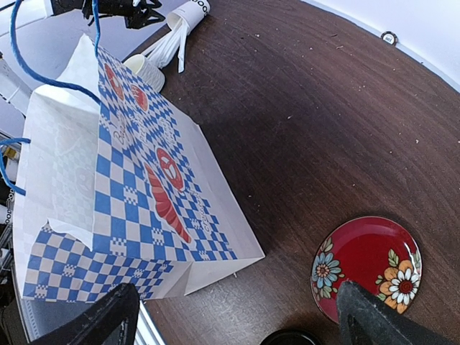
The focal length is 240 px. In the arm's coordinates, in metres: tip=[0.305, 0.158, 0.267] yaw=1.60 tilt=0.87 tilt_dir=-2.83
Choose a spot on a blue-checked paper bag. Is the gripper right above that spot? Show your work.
Blue-checked paper bag: pixel (128, 201)
Spot straight below the gripper: (295, 277)
Offset right in the picture: about -0.072 m
Offset up in the picture: about 0.052 m
Picture right, in the arm's axes = (cos(yaw), sin(yaw)) = (cos(1.60), sin(1.60)) = (-0.029, 1.000)
Picture up, in the arm's axes = (-sin(yaw), cos(yaw)) = (-1.000, -0.029)
Move = offset right * picture right + offset up * picture up = -0.072 * (-0.029, 1.000) + 0.052 * (-1.000, -0.029) = (-0.050, -0.074) m
Goal = tip + move = (0.305, 0.158) + (-0.050, -0.074) = (0.255, 0.084) m
Length of the move = sqrt((-0.050)^2 + (-0.074)^2) = 0.089 m
Lined up (within 0.02 m)? 0.089 >= 0.02, so no
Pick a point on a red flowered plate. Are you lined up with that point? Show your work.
Red flowered plate: pixel (371, 251)
Spot straight below the gripper: (295, 277)
Offset right in the picture: about 0.111 m
Offset up in the picture: about 0.024 m
Picture right, in the arm's axes = (cos(yaw), sin(yaw)) = (cos(1.60), sin(1.60)) = (-0.029, 1.000)
Picture up, in the arm's axes = (-sin(yaw), cos(yaw)) = (-1.000, -0.029)
Move = offset right * picture right + offset up * picture up = 0.111 * (-0.029, 1.000) + 0.024 * (-1.000, -0.029) = (-0.027, 0.110) m
Goal = tip + move = (0.305, 0.158) + (-0.027, 0.110) = (0.278, 0.268) m
Length of the move = sqrt((-0.027)^2 + 0.110^2) = 0.113 m
Lined up (within 0.02 m)? 0.113 >= 0.02, so no
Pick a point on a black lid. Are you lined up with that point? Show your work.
Black lid: pixel (288, 334)
Spot straight below the gripper: (295, 277)
Offset right in the picture: about -0.006 m
Offset up in the picture: about -0.076 m
Picture right, in the arm's axes = (cos(yaw), sin(yaw)) = (cos(1.60), sin(1.60)) = (-0.029, 1.000)
Picture up, in the arm's axes = (-sin(yaw), cos(yaw)) = (-1.000, -0.029)
Move = offset right * picture right + offset up * picture up = -0.006 * (-0.029, 1.000) + (-0.076) * (-1.000, -0.029) = (0.076, -0.004) m
Goal = tip + move = (0.305, 0.158) + (0.076, -0.004) = (0.381, 0.154) m
Length of the move = sqrt(0.076^2 + (-0.004)^2) = 0.076 m
Lined up (within 0.02 m)? 0.076 >= 0.02, so no
